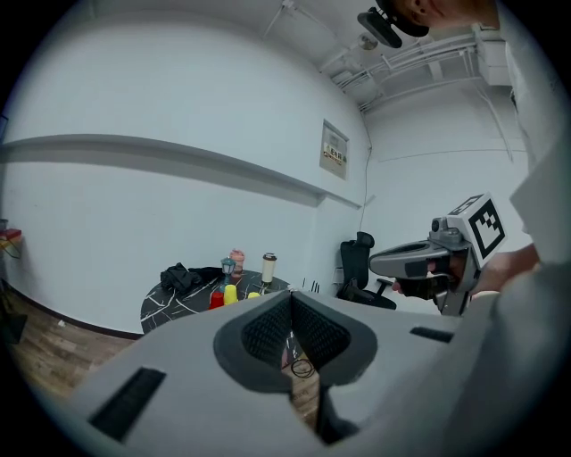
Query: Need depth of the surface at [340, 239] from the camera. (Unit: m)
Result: 1.500
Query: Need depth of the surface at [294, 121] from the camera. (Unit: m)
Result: 0.966
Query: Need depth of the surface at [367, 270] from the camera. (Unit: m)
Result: 1.459
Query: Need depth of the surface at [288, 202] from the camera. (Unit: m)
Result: 1.195
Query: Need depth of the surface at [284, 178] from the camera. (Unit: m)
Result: 1.079
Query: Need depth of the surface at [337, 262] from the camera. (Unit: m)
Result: 1.521
